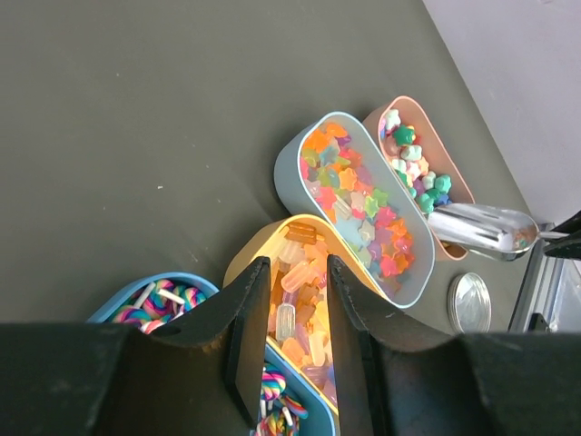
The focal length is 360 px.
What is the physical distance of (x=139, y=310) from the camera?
0.688 feet

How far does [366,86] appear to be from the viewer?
40.9cm

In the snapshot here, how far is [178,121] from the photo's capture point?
266 millimetres

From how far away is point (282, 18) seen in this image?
348mm

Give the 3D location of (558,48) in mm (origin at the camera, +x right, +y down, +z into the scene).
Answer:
(383, -247, 510)

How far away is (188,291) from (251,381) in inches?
5.98

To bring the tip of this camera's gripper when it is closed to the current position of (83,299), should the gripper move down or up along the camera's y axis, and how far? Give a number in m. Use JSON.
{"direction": "down", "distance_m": 0.030}

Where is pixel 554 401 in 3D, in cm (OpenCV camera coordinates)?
(2.2, 1.5, 2.9)

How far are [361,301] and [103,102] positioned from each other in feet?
0.747

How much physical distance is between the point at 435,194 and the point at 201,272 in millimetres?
294

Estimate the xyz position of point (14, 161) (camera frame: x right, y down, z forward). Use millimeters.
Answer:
(-162, -33, 203)

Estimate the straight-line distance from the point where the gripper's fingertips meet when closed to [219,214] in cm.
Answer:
14.0

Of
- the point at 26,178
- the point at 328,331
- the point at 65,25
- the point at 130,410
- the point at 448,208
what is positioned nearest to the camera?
the point at 130,410

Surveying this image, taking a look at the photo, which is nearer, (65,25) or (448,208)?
(65,25)

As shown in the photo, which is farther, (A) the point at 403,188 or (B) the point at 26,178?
(A) the point at 403,188

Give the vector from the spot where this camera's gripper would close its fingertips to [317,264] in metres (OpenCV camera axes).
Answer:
(0.018, 0.020, 0.150)

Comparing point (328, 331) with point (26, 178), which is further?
point (328, 331)

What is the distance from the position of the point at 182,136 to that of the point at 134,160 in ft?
0.135

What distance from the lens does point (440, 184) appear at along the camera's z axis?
0.422 meters

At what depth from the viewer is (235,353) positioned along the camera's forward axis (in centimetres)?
6.9

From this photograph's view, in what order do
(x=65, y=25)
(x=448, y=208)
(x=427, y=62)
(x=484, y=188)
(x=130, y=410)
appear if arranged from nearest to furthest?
(x=130, y=410) → (x=65, y=25) → (x=448, y=208) → (x=427, y=62) → (x=484, y=188)

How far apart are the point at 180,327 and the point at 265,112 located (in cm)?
26.9

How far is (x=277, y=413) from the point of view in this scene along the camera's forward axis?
25.6cm

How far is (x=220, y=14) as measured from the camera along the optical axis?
0.997 feet

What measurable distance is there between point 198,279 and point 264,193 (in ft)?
0.332

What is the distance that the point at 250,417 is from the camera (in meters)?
0.088

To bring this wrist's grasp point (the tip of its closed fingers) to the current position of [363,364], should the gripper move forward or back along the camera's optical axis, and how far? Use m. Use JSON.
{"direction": "back", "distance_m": 0.091}
